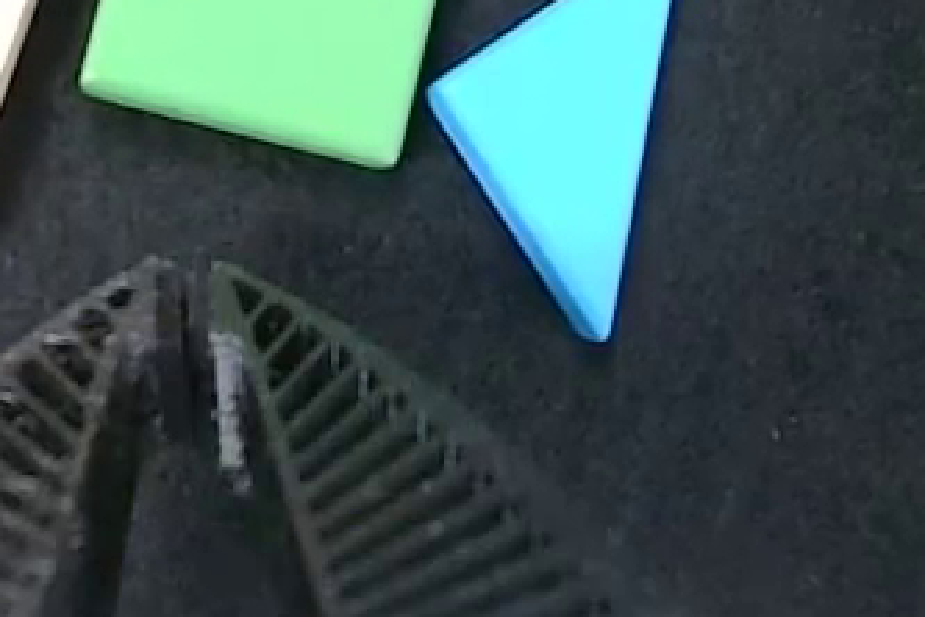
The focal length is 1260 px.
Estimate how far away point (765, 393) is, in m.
0.16
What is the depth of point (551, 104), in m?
0.15
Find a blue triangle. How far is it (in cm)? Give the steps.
Location: (543, 112)
Endpoints: (427, 97), (646, 136)
Size in pixels = √((646 − 427)² + (136 − 97)²) = 222 px
True size ≈ 2.6 cm
Depth = focal length × true size ÷ size in pixels = 1260 × 2.6 ÷ 222 = 14.8 cm
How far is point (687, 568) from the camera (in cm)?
15.4
